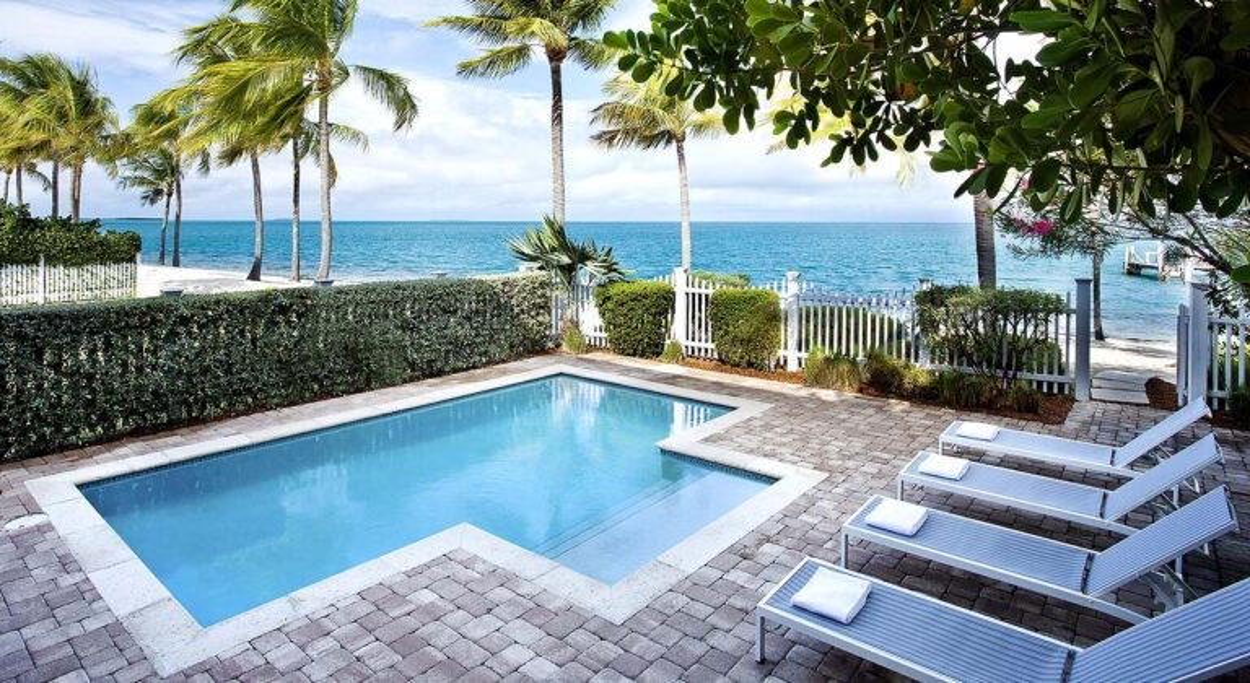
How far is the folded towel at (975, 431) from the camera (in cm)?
659.0
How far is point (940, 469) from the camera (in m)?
5.562
